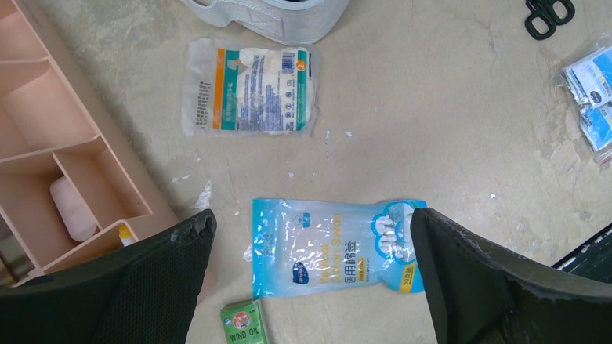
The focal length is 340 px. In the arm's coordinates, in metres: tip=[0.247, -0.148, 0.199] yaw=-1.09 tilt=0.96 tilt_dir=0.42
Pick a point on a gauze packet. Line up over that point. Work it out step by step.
Gauze packet: at (249, 87)
Going straight down, the gripper lands at: (313, 208)
Offset right in the picture ≈ -0.063 m
Offset up in the picture ≈ 0.117 m
Picture right, in the arm's axes = (cos(yaw), sin(yaw)) = (cos(-1.09), sin(-1.09)) = (0.462, -0.887)
Picture up, in the arm's axes = (-sin(yaw), cos(yaw)) = (0.887, 0.462)
Move = offset right * picture right + offset up * picture up = -0.063 * (0.462, -0.887) + 0.117 * (0.887, 0.462) = (0.075, 0.110) m
New position = tip + move = (0.247, -0.148) + (0.075, 0.110) = (0.322, -0.038) m
Distance to move = sqrt(0.075^2 + 0.110^2) = 0.133 m
Lined up to begin with (within 0.02 m)? 0.133 >= 0.02, so no
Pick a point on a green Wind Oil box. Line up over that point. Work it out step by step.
Green Wind Oil box: at (244, 324)
Going straight down, the gripper lands at: (313, 208)
Offset right in the picture ≈ -0.062 m
Offset up in the picture ≈ -0.103 m
Picture right, in the arm's axes = (cos(yaw), sin(yaw)) = (cos(-1.09), sin(-1.09)) = (0.462, -0.887)
Picture up, in the arm's axes = (-sin(yaw), cos(yaw)) = (0.887, 0.462)
Move = offset right * picture right + offset up * picture up = -0.062 * (0.462, -0.887) + (-0.103) * (0.887, 0.462) = (-0.120, 0.007) m
New position = tip + move = (0.247, -0.148) + (-0.120, 0.007) = (0.127, -0.141) m
Distance to move = sqrt((-0.120)^2 + 0.007^2) = 0.120 m
Lined up to begin with (within 0.02 m)? 0.120 >= 0.02, so no
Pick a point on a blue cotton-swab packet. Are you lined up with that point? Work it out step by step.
Blue cotton-swab packet: at (337, 246)
Going straight down, the gripper lands at: (313, 208)
Offset right in the picture ≈ 0.024 m
Offset up in the picture ≈ -0.035 m
Picture right, in the arm's axes = (cos(yaw), sin(yaw)) = (cos(-1.09), sin(-1.09)) = (0.462, -0.887)
Picture up, in the arm's axes = (-sin(yaw), cos(yaw)) = (0.887, 0.462)
Move = offset right * picture right + offset up * picture up = 0.024 * (0.462, -0.887) + (-0.035) * (0.887, 0.462) = (-0.020, -0.037) m
New position = tip + move = (0.247, -0.148) + (-0.020, -0.037) = (0.227, -0.185) m
Distance to move = sqrt((-0.020)^2 + (-0.037)^2) = 0.042 m
Lined up (within 0.02 m)? 0.042 >= 0.02, so no
